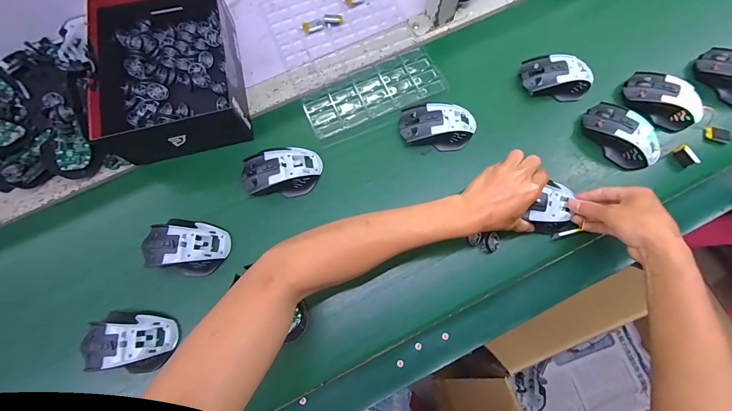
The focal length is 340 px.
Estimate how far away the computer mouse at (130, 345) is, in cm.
43.4
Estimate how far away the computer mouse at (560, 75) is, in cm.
54.5
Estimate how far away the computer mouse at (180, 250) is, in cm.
46.7
